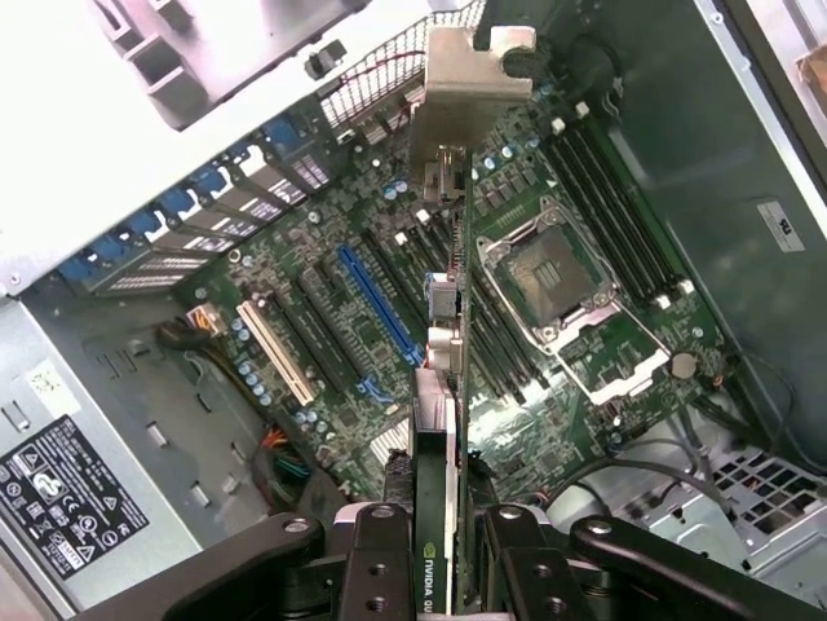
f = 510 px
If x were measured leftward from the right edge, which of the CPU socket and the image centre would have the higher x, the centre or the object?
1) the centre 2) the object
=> 1)
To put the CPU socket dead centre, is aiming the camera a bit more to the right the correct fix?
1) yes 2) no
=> 1)
